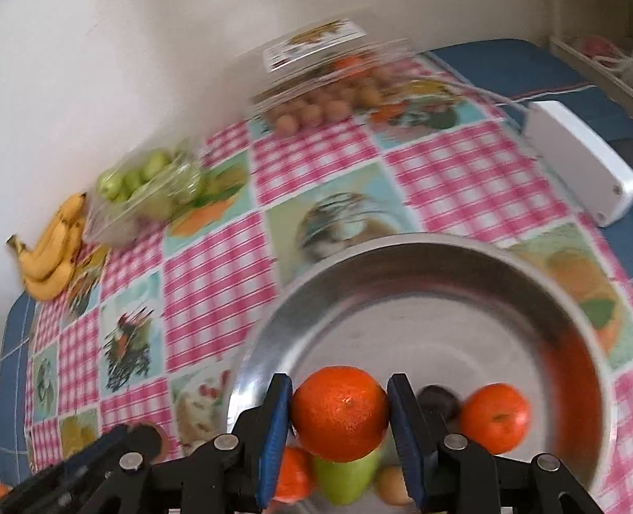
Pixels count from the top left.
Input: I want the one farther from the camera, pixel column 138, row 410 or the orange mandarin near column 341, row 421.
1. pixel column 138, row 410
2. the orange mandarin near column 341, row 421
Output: 1. pixel column 138, row 410
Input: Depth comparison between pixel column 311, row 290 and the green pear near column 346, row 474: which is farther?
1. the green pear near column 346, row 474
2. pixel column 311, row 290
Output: 2. pixel column 311, row 290
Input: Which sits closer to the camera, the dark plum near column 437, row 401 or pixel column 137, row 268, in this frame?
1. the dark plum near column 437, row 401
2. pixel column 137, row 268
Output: 1. the dark plum near column 437, row 401
